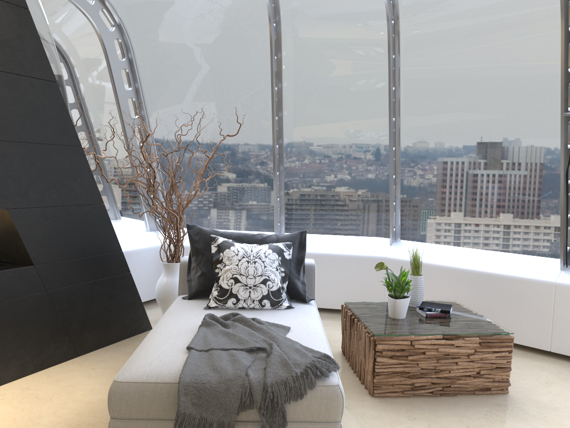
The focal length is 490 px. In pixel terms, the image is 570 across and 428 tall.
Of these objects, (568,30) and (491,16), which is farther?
(491,16)

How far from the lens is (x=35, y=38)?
3297 millimetres

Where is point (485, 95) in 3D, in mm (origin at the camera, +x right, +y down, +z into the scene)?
(1776, -1052, 4369)

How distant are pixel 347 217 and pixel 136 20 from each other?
3.00m

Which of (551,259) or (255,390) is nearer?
(255,390)

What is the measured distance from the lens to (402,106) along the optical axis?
16.1 feet

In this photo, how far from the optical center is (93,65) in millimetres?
4839

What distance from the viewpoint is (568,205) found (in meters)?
3.98

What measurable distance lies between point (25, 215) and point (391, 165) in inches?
128

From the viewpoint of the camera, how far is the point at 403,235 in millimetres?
5400

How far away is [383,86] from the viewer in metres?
4.92

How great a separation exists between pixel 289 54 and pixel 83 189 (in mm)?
2439

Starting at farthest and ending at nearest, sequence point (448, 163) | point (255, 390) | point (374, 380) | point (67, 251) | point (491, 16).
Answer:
point (448, 163) → point (491, 16) → point (67, 251) → point (374, 380) → point (255, 390)

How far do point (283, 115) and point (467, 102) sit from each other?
1810mm

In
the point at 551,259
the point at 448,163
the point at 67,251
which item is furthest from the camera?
the point at 448,163

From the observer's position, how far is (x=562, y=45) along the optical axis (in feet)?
11.8

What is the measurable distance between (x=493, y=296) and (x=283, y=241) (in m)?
1.92

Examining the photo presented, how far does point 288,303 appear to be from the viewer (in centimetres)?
363

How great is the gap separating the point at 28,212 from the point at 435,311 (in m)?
2.93

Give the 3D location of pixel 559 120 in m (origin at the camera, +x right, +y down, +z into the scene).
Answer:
(2.26, -0.77, 4.05)

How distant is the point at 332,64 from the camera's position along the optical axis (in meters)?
4.92

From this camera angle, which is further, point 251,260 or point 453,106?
point 453,106

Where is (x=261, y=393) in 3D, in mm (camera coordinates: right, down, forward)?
(-112, 853, 2345)
